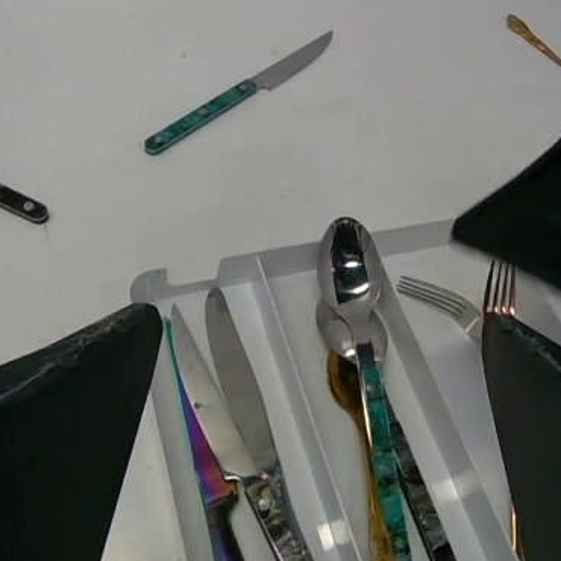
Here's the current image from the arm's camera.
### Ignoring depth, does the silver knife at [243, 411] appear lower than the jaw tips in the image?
Yep.

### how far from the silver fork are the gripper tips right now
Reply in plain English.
From the end effector fingertips to the silver fork it is 282 mm.

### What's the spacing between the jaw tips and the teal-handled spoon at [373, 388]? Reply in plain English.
Distance from the claw tips to the teal-handled spoon at [373, 388] is estimated at 213 mm.

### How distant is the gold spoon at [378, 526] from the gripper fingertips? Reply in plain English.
The gap between the jaw tips and the gold spoon at [378, 526] is about 214 mm.

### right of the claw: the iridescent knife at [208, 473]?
nope

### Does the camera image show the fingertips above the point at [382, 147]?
Nope.

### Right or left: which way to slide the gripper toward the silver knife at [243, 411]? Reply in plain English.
Compared with the jaws, the silver knife at [243, 411] is off to the left.

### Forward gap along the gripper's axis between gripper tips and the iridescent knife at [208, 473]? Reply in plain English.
The along-axis distance from the fingertips to the iridescent knife at [208, 473] works out to 29 mm.

